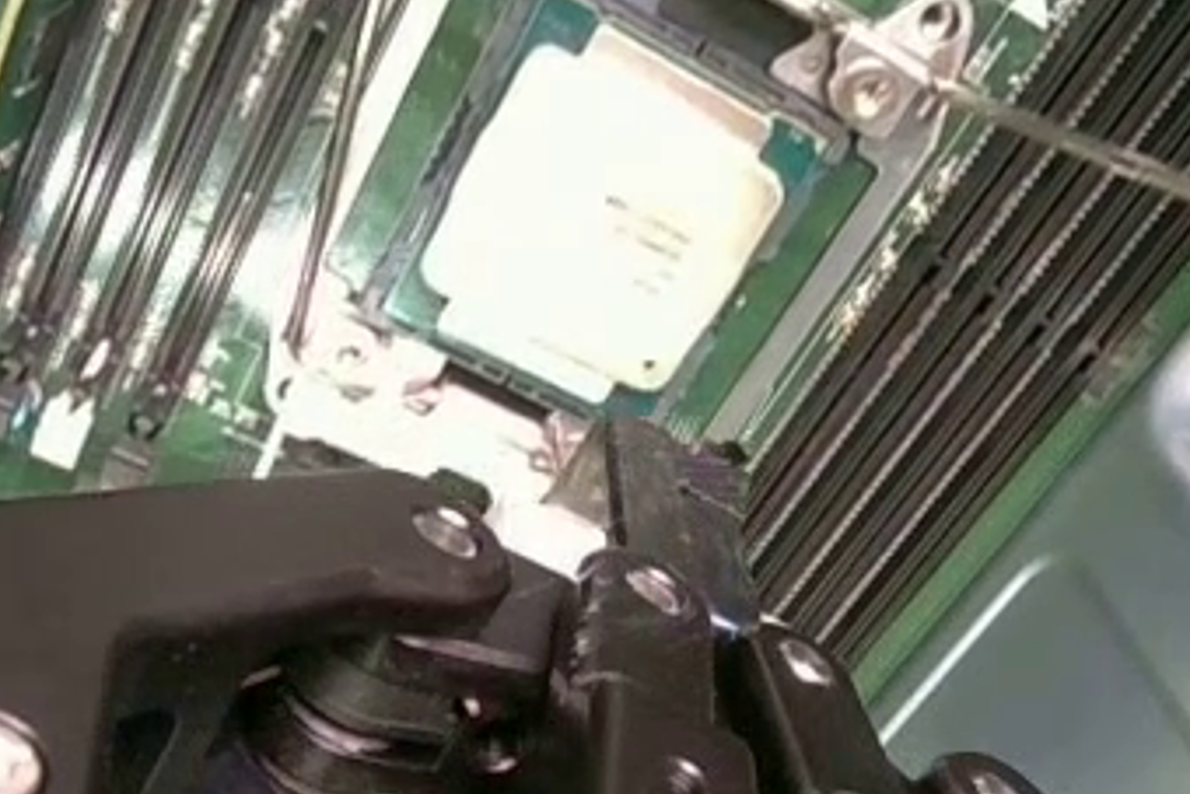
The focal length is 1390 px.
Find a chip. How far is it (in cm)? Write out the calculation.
Pixel: (614, 197)
Endpoints: (516, 368), (688, 75)
Size in the image = sqrt((688 - 516)^2 + (368 - 75)^2) = 340 px
Actual size: about 4.9 cm
Depth = focal length * actual size / size in the image = 1390 * 4.9 / 340 = 20.0 cm
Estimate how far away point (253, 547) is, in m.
0.099
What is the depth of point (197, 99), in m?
0.192
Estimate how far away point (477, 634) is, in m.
0.114
